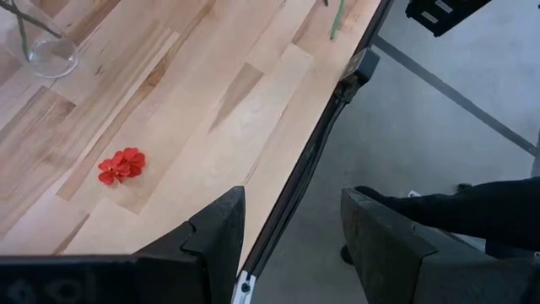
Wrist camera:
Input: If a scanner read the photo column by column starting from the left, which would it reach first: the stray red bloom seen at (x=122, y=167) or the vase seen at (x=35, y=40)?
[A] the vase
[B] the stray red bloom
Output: A
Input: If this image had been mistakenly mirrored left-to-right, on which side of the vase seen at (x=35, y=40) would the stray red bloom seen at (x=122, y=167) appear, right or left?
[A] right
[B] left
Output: B
